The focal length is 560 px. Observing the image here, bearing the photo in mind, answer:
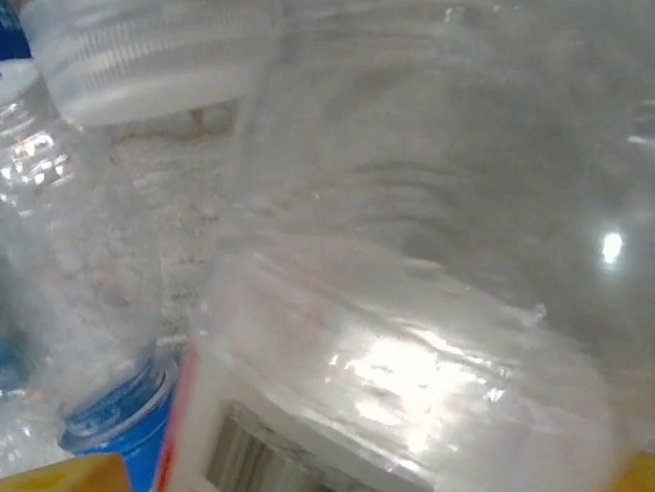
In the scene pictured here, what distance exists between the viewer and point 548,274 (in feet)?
0.35

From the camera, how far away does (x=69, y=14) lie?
0.09 metres

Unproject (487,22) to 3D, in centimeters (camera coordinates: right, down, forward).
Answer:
(2.9, -4.1, 10.2)

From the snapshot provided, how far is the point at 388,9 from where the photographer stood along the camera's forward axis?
0.359 feet

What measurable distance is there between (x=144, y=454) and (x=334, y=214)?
0.07 meters

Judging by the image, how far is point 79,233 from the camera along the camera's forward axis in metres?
0.16

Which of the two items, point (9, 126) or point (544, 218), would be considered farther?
point (9, 126)

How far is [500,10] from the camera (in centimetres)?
10.1

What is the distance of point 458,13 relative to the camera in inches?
4.09

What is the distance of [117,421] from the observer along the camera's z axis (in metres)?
0.13

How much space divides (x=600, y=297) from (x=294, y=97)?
0.245ft

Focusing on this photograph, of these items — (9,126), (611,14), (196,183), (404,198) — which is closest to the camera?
(611,14)

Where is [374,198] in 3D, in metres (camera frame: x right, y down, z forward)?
(0.010, -0.010, 0.119)

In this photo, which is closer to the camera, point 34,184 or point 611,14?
point 611,14

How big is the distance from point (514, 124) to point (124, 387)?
111mm

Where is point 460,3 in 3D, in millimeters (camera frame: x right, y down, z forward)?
(25, -45, 103)

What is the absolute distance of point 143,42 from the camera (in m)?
0.09

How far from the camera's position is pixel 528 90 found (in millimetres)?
101

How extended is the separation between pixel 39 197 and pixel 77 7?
9.2cm

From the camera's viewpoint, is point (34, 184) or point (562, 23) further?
point (34, 184)

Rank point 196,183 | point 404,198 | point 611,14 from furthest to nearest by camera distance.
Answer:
point 196,183, point 404,198, point 611,14

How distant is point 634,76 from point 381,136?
0.05 meters
